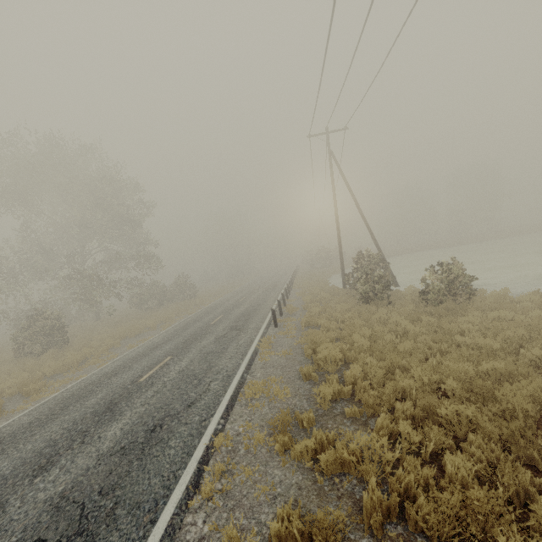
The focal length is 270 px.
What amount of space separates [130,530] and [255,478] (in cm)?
194

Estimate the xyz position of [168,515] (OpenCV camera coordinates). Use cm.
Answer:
(-158, 374, 415)

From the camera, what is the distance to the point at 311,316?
14.4 meters

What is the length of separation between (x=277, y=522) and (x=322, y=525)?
0.71 metres

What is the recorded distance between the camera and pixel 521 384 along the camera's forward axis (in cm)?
516

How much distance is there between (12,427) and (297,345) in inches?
367

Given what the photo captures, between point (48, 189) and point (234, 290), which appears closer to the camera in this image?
point (48, 189)

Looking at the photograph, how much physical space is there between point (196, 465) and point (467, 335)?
29.4 feet

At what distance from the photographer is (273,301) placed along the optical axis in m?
21.3

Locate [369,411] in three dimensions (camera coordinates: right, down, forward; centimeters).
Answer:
(213, 303, 586)

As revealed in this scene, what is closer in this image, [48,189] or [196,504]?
[196,504]

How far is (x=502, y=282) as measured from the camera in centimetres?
1619

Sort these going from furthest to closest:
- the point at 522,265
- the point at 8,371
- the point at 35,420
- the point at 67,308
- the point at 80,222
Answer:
the point at 67,308 > the point at 80,222 > the point at 522,265 > the point at 8,371 > the point at 35,420

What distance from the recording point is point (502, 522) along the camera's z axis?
310cm

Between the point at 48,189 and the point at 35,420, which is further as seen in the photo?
the point at 48,189

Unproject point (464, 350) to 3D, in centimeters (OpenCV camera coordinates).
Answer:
(523, 214, 732)

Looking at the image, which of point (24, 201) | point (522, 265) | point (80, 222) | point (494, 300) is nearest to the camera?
point (494, 300)

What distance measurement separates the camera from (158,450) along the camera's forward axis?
563cm

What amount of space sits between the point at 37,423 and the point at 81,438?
8.61 feet

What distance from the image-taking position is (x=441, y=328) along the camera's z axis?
9.30 m

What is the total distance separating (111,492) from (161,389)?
3890 millimetres
